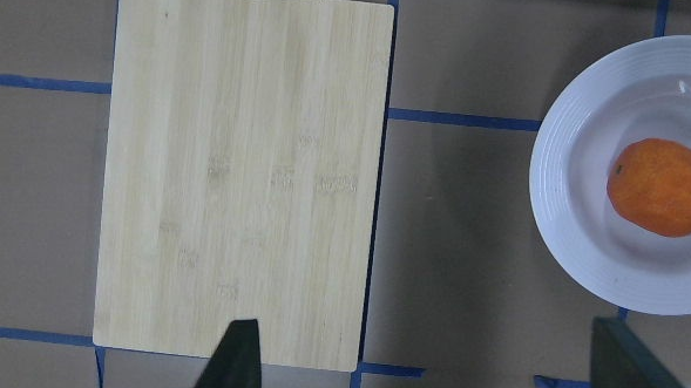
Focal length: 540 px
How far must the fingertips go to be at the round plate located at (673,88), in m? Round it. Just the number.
0.40
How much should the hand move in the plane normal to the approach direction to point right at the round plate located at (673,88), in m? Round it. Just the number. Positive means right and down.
[0.24, -0.07]
